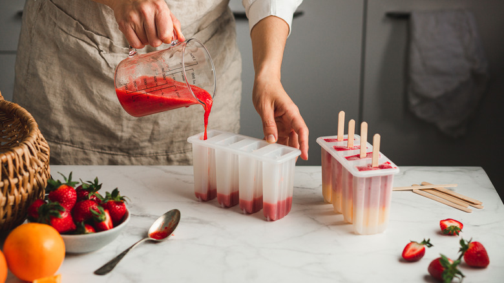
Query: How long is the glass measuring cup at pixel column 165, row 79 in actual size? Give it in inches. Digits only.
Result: 5.8
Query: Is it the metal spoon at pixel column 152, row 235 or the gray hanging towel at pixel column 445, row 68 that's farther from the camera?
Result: gray hanging towel
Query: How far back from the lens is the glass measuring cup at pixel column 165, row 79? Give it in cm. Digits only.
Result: 103.0
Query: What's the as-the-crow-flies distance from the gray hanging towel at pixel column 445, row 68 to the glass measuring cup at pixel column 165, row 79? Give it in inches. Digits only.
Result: 45.6
